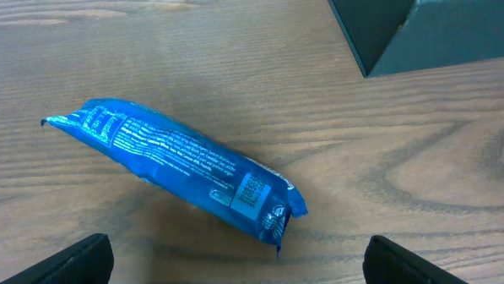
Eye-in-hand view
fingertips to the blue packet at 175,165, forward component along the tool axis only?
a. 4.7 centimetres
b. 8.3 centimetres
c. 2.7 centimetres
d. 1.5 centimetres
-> b. 8.3 centimetres
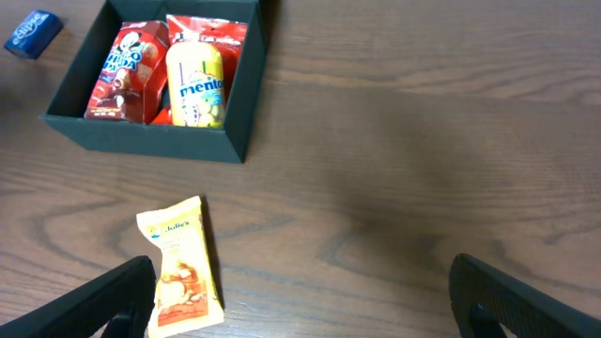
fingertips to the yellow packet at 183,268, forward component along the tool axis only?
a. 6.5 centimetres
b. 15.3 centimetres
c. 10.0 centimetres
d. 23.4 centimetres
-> b. 15.3 centimetres
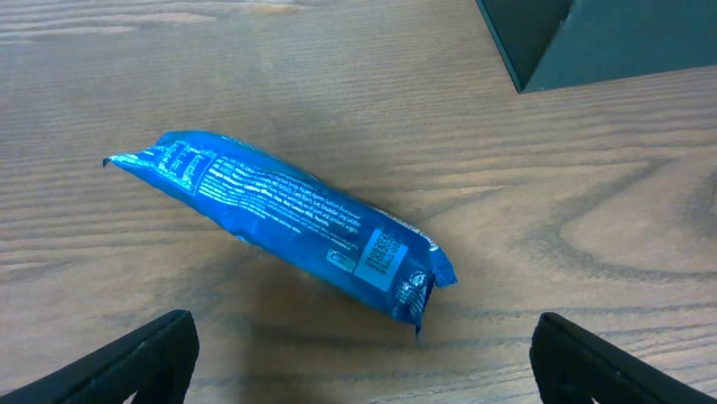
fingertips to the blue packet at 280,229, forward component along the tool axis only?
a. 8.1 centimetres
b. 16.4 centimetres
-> a. 8.1 centimetres
